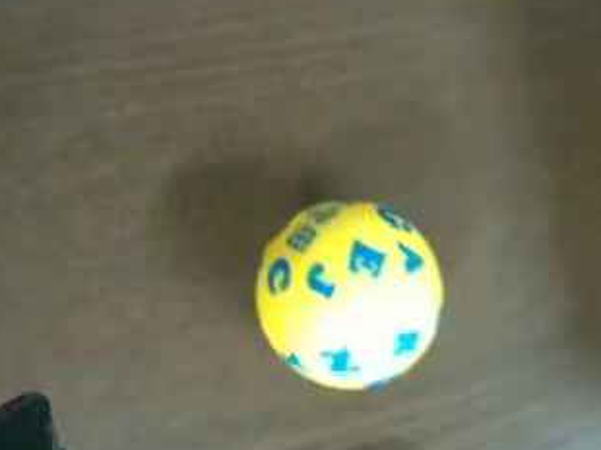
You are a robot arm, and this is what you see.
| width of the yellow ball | 6.3 centimetres |
